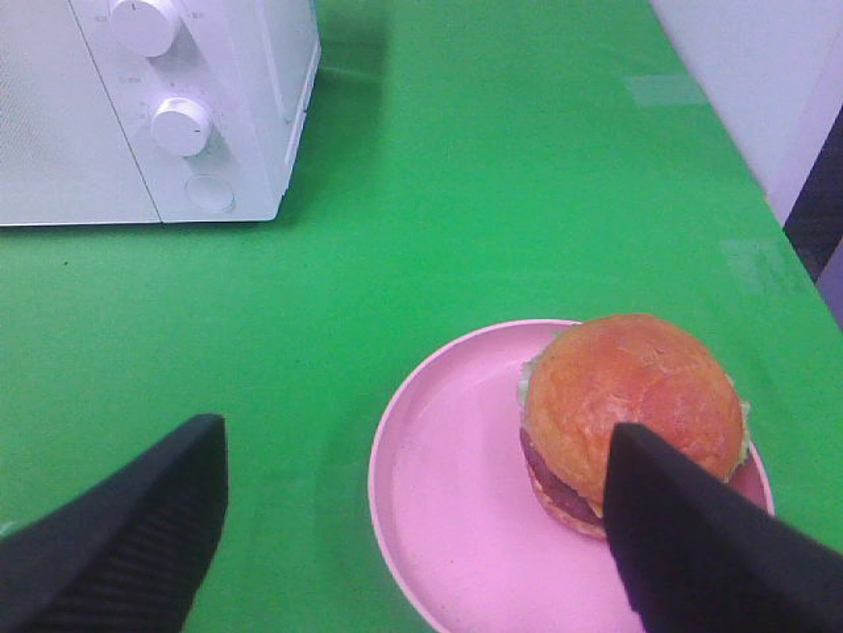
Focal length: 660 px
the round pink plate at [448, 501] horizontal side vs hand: right
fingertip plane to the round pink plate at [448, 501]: 8.1 inches
